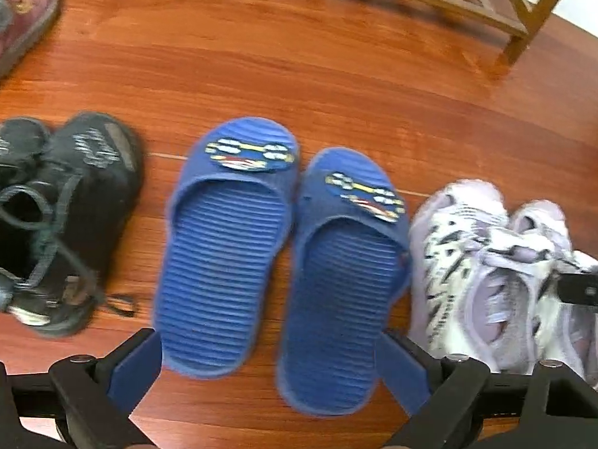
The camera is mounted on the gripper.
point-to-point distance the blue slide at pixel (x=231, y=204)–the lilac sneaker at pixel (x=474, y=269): 16.6 centimeters
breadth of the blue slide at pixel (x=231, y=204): 7.2 centimeters
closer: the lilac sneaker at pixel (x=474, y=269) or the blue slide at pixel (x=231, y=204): the lilac sneaker
